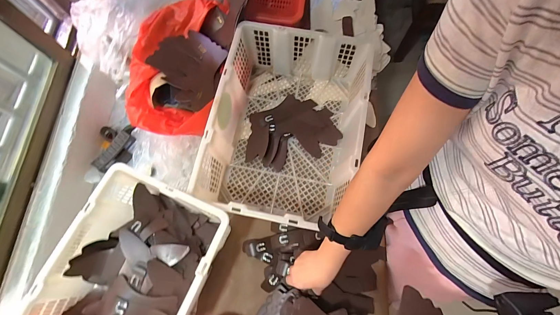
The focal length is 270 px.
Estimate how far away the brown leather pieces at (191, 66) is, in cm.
73.9
